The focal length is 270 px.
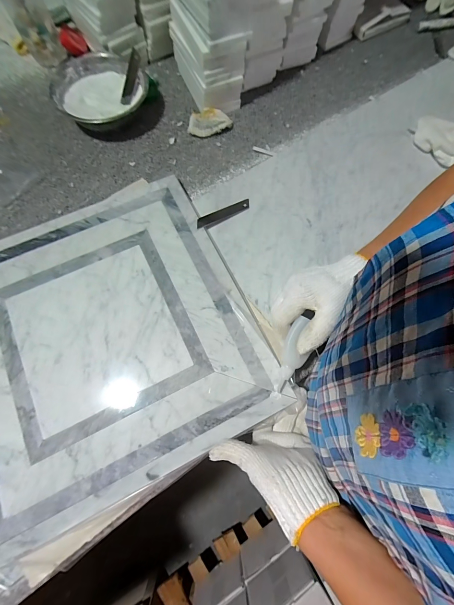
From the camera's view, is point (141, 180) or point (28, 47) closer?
point (141, 180)

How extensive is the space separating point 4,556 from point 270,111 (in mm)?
772

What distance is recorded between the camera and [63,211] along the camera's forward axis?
46.7cm

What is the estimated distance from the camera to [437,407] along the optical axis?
0.433 feet

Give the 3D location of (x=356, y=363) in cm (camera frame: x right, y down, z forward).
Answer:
(10.0, 4.7, 21.2)

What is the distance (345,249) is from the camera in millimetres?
438

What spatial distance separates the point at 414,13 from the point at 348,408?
938 millimetres

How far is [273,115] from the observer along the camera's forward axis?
21.30 inches

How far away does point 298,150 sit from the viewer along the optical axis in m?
0.502

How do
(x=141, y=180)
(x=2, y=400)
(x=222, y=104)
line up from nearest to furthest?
1. (x=2, y=400)
2. (x=141, y=180)
3. (x=222, y=104)

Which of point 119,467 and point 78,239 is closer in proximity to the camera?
point 119,467

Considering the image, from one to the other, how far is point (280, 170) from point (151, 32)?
391 millimetres

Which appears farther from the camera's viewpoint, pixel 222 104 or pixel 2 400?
pixel 222 104

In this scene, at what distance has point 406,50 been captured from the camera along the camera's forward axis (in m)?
0.609

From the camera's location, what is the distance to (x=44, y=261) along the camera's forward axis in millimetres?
410

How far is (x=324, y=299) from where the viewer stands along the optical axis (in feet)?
1.023

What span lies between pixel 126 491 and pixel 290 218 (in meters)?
0.440

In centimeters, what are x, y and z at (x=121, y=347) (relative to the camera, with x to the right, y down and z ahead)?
(-14.2, 6.0, 36.9)

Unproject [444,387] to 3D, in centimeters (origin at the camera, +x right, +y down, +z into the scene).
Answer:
(10.6, 4.1, 13.4)

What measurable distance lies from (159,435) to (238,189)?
0.395 meters

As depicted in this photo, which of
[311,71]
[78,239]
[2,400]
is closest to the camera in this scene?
[2,400]

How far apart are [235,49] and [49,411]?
61.5 cm

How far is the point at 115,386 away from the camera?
1.159 ft
